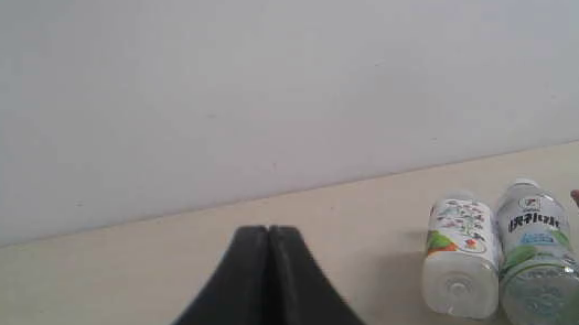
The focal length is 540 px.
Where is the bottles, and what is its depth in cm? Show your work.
Pixel: (462, 257)
Opposite edges: (427, 255), (498, 258)
Size in pixels = √((498 − 427)² + (258 − 255)²) = 71 px
True size ≈ 5.9 cm
Depth = focal length × true size ÷ size in pixels = 540 × 5.9 ÷ 71 = 44.9 cm
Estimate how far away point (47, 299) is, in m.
0.56
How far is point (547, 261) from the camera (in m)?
0.43
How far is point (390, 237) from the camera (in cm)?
62.9
